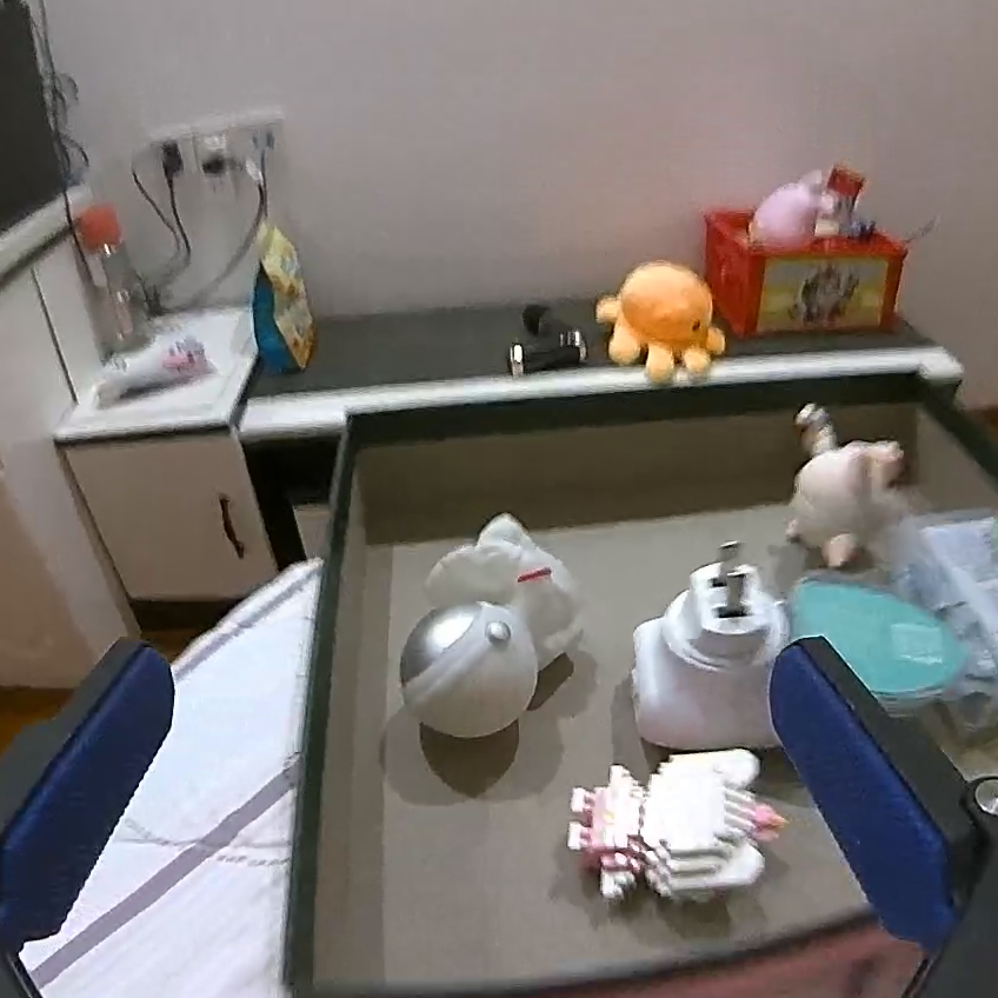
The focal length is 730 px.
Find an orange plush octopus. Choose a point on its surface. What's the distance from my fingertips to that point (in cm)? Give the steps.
Where the fingertips would meet: pixel (462, 624), depth ≈ 13.1 cm
Orange plush octopus: pixel (660, 314), depth ≈ 101.6 cm
Forward = object depth - fingertip depth = 101.6 - 13.1 = 88.5 cm
Right of the fingertips ≈ 28.5 cm
Down from the fingertips ≈ -20.8 cm
Distance = √(forward² + right² + down²) = √(88.5² + 28.5² + (-20.8)²) = 95.3 cm
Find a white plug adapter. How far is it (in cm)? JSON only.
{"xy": [707, 661], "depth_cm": 19.2}
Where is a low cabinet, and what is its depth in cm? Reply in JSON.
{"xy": [437, 344], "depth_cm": 116.6}
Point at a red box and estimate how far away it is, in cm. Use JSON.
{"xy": [807, 273], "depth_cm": 106.8}
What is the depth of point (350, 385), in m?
1.076
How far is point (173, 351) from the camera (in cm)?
109.7
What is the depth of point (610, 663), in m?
0.245
